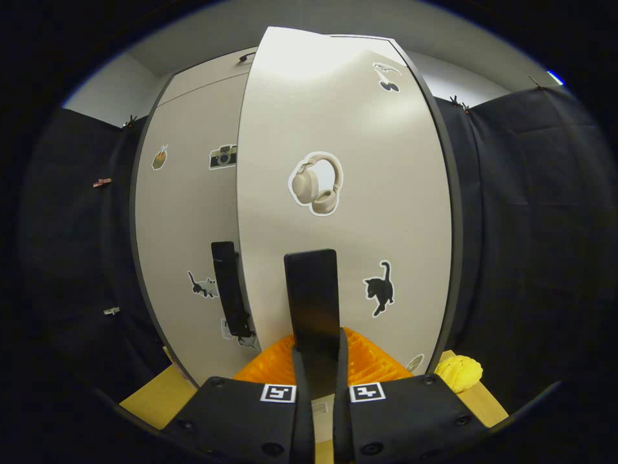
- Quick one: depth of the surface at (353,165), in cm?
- It's 16.5 cm away.
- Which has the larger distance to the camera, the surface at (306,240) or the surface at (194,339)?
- the surface at (194,339)
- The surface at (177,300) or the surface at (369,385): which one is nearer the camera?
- The surface at (369,385), by the look of it.
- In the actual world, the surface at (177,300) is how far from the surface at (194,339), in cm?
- ~9.1 cm
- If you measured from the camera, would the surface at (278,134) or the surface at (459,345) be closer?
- The surface at (278,134), I think.
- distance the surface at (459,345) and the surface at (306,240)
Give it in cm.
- About 125.3 cm, straight-line.
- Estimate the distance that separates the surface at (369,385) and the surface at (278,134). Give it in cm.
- It's about 18.4 cm.
